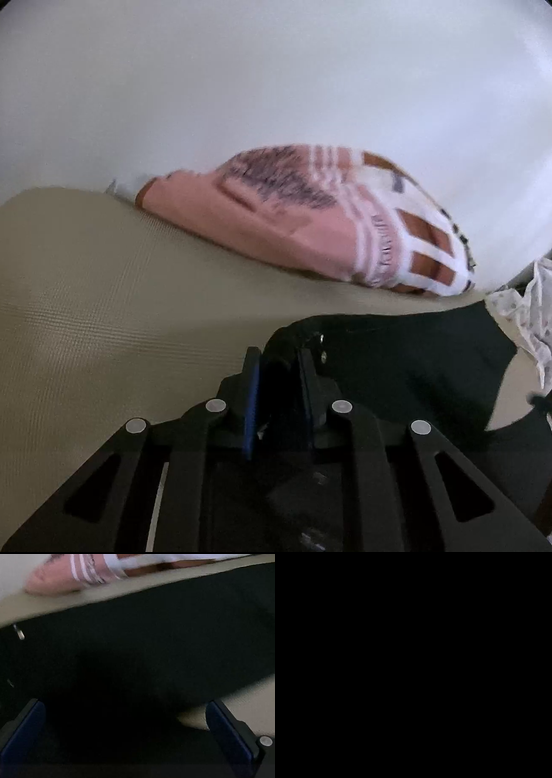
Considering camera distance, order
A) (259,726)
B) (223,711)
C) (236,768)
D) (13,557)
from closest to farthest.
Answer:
1. (236,768)
2. (223,711)
3. (259,726)
4. (13,557)

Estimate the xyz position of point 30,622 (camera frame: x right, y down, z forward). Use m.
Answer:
(-0.247, -0.095, 0.378)

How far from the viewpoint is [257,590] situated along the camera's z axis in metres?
0.236

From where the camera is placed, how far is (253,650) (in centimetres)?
19.9

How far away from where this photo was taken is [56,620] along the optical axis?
1.132 ft

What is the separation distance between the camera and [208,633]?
23.0 cm

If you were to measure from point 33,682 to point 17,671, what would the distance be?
0.068 metres

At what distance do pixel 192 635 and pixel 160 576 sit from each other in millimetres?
145

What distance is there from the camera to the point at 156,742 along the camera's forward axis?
187 mm

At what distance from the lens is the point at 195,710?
7.54 inches

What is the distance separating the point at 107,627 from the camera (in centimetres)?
28.8

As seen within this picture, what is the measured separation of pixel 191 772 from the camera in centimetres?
16.1

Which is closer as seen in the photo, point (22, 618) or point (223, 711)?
point (223, 711)

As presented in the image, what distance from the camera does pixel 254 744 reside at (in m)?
0.068

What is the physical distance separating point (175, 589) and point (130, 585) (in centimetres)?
8.7

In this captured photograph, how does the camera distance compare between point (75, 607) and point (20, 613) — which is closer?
point (75, 607)

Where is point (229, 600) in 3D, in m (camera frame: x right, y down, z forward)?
(0.138, -0.093, 0.244)

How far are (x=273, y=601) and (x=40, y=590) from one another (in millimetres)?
456

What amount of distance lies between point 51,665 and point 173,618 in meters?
0.205

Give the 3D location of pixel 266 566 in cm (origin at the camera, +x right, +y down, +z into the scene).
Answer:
(24.2, -17.1, 25.1)

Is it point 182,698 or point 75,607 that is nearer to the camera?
point 182,698

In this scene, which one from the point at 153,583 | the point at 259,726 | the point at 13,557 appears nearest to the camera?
the point at 259,726

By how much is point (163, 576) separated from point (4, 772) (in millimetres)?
342
